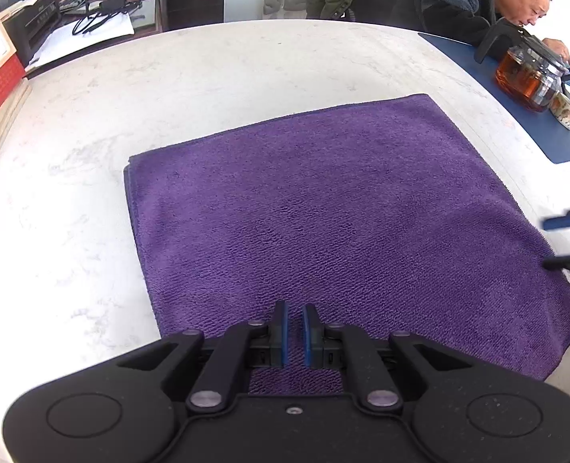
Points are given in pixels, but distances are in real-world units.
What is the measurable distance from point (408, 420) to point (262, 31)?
0.489 m

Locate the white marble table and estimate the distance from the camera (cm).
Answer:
[207,71], 31.0 cm

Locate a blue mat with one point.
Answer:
(547, 135)

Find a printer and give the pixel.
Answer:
(32, 22)

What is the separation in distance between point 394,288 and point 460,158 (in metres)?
0.174

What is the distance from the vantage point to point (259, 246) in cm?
19.0

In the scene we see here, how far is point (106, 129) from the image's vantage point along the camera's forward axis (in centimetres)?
24.7

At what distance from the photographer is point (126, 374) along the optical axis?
6.2 cm

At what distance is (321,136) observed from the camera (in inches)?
9.94

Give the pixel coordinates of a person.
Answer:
(467,2)

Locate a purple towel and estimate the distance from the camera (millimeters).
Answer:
(328,206), 212 millimeters

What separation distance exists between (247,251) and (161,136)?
5.71 inches

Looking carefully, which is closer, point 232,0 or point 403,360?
point 403,360

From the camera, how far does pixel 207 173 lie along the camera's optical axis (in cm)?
21.9

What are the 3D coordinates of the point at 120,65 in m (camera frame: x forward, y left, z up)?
(0.317, 0.226, 0.228)

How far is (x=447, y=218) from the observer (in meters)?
0.217

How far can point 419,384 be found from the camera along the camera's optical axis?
64 mm

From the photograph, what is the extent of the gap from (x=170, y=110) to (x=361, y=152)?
0.189m

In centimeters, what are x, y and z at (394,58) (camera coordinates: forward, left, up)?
(38.9, -16.8, 27.4)

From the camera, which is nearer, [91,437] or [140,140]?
[91,437]

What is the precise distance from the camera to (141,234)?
0.616ft

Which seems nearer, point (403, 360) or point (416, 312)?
point (403, 360)
